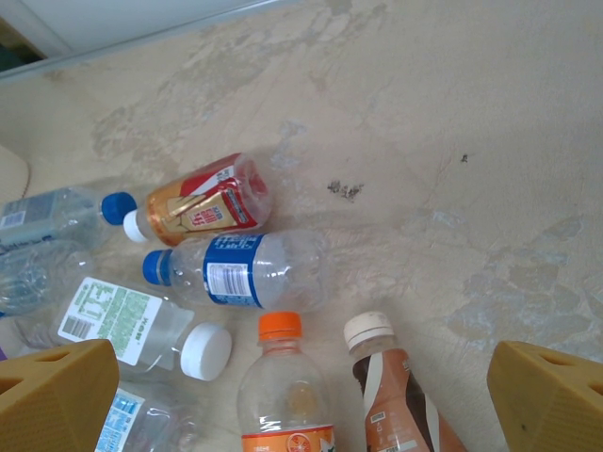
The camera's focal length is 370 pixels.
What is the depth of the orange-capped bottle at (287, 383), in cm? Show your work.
True span ≈ 5.4 cm
Edges: (239, 388), (323, 380)
Apparent span = √((323 − 239)² + (388 − 380)²) = 84 px
Depth = focal length × true span / apparent span = 370 × 5.4 / 84 = 23.8 cm
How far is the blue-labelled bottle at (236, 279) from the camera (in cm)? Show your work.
True span ≈ 5.2 cm
Edges: (236, 234), (236, 305)
Apparent span = 305 − 234 = 71 px
Depth = focal length × true span / apparent span = 370 × 5.2 / 71 = 27.1 cm
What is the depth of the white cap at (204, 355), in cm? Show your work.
True span ≈ 3.9 cm
Edges: (197, 378), (215, 325)
Apparent span = √((215 − 197)² + (378 − 325)²) = 56 px
Depth = focal length × true span / apparent span = 370 × 3.9 / 56 = 25.8 cm
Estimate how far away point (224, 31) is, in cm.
47.5
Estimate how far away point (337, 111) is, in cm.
36.1
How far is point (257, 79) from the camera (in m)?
0.42
